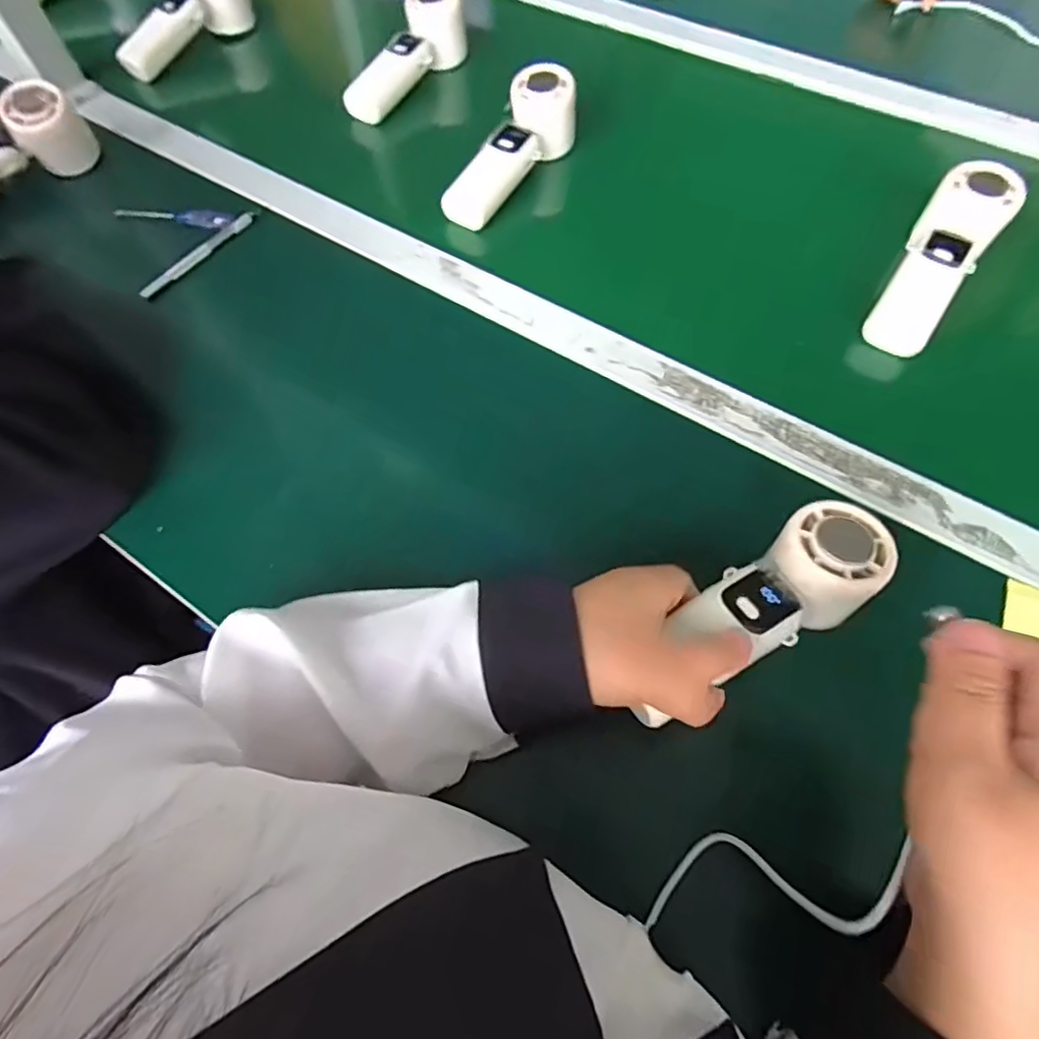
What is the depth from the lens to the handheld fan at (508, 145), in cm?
51.3
